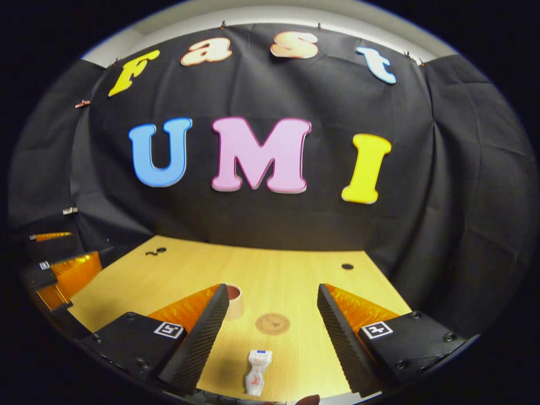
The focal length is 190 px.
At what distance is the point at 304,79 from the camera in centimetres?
50.3

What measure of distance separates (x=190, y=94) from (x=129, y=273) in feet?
2.669

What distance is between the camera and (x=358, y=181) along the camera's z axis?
629 mm

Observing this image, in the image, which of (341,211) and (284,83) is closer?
(284,83)

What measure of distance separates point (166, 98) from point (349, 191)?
85.5 cm

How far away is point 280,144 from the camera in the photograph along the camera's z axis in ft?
1.970

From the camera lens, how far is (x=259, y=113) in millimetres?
562

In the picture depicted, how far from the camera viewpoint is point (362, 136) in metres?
0.565

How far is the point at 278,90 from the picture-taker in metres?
0.525

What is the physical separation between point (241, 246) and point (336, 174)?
1.753ft

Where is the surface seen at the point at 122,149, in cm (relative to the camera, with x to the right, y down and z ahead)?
(-66.6, -27.9, 58.4)

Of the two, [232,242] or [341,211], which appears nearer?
[341,211]

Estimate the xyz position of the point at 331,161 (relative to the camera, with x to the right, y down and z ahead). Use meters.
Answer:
(0.222, -0.171, 0.614)

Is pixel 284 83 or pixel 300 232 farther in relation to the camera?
pixel 300 232

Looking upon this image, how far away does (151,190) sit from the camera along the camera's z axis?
69.0cm

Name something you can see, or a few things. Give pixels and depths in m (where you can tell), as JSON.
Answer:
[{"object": "cup", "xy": [234, 298]}, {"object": "coaster", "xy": [271, 324], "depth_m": 0.362}, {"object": "toothpaste tube", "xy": [257, 365]}]

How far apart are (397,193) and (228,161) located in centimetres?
69.1

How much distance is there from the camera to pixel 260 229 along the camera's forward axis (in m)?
0.741
